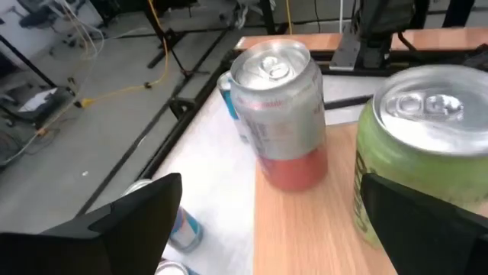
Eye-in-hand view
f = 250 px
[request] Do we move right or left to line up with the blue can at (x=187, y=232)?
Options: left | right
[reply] left
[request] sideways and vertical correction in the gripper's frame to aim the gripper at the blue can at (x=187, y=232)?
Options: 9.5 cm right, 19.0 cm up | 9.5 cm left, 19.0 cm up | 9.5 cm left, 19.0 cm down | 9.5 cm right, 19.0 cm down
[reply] 9.5 cm left, 19.0 cm down
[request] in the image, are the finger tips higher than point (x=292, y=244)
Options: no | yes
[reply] yes
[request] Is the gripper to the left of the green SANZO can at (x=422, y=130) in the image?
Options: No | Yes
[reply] Yes
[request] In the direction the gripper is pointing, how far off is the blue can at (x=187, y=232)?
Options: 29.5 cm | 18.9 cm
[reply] 18.9 cm
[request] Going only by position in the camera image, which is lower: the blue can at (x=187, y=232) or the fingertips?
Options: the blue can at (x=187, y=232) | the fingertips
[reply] the blue can at (x=187, y=232)
